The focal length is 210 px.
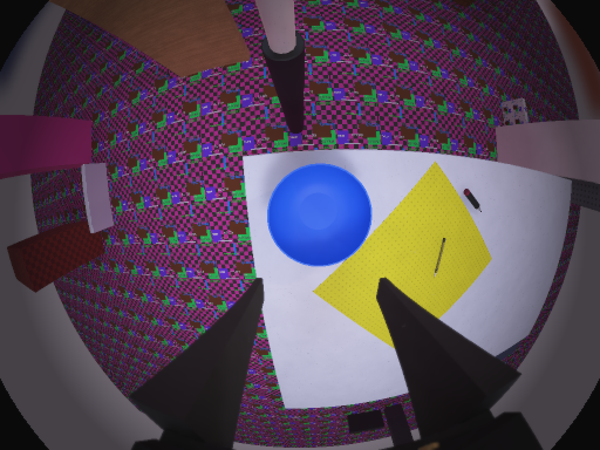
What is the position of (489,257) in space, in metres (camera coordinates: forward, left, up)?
(0.440, -0.565, -0.096)

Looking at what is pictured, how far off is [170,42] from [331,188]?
113.9 cm

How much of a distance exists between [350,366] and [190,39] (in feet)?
5.101

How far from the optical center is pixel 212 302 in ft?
4.759

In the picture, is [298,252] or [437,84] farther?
[437,84]

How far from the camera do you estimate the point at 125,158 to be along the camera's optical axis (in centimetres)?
117.5

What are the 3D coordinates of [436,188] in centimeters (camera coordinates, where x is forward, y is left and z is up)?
(39.8, -30.8, 8.3)

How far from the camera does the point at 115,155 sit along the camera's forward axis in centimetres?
116.4

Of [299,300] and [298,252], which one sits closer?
[298,252]

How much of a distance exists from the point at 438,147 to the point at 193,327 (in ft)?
7.848

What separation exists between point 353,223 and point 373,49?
1.347 metres

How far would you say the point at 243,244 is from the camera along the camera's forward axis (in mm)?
1324

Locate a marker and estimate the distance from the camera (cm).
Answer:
[471, 199], 38.7 cm

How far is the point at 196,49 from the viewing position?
2.519ft

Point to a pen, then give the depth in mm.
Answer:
[440,257], 433 mm

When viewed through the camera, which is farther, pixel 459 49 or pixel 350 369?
pixel 459 49

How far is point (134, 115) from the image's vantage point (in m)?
1.091

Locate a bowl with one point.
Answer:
[319, 215]

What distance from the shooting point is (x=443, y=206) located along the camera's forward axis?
1.340 ft

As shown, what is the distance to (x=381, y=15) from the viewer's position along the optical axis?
0.890 metres
